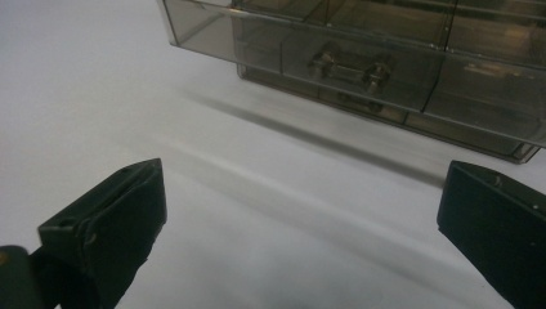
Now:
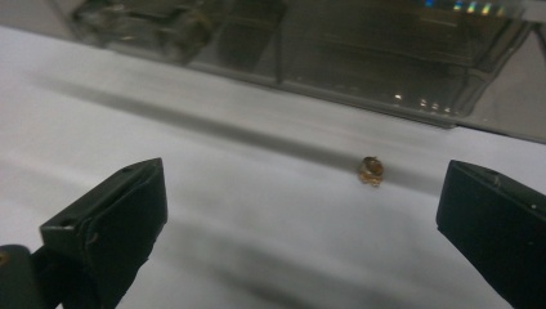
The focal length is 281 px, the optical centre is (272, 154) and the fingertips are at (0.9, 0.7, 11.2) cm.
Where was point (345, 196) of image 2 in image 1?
[434, 203]
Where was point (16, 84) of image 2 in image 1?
[171, 96]
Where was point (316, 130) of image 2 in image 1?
[405, 153]
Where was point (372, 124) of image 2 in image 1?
[452, 153]
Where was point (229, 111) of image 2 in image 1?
[335, 131]
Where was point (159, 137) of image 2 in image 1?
[283, 144]
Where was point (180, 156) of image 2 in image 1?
[301, 160]
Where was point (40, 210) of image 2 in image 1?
[206, 185]
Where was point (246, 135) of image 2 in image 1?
[351, 151]
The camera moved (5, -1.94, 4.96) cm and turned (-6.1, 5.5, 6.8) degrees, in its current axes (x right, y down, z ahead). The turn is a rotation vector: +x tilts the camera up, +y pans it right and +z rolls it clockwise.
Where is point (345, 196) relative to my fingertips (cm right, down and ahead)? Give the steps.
In image 1: (434, 203)
Lens distortion: small
Corrected for the turn = (434, 203) rotated by (6.1, -5.5, -6.8) degrees = (401, 154)
Parallax in x = 401 - 345 = 56 px
Pixels from centre = 401 - 272 = 129 px
Depth = (focal length * move right - pixels from centre * move ahead) / parallax = (281 * 5 - 129 * 4.96) / 56 = (1405 - 639.84) / 56 = 765.16 / 56 = 13.7 cm
Right of the camera = (x - centre x) * depth / focal length = (345 - 272) * 13.7 / 281 = 3.6 cm
Down from the camera = (y - centre y) * depth / focal length = (196 - 154) * 13.7 / 281 = 2.0 cm
From the fingertips = (right, down, depth) - fingertips = (3.6, 2.0, 13.7) - (0.9, 0.7, 11.2) = (2.7, 1.3, 2.5) cm
Between the fingers? no
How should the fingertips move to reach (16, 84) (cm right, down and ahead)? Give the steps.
In image 1: (171, 96)
Lens distortion: small
Corrected for the turn = (171, 96) rotated by (6.1, -5.5, -6.8) degrees = (128, 76)
Parallax in x = 128 - 16 = 112 px
Pixels from centre = 128 - 272 = -144 px
Depth = (focal length * move right - pixels from centre * move ahead) / parallax = (281 * 5 - (-144) * 4.96) / 112 = (1405 - (-714.24)) / 112 = 2119.24 / 112 = 18.9 cm
Right of the camera ≈ -17.4 cm
Down from the camera ≈ -4.7 cm
From the fingertips = (right, down, depth) - fingertips = (-17.4, -4.7, 18.9) - (0.9, 0.7, 11.2) = (-18.3, -5.4, 7.7) cm
Between the fingers? no
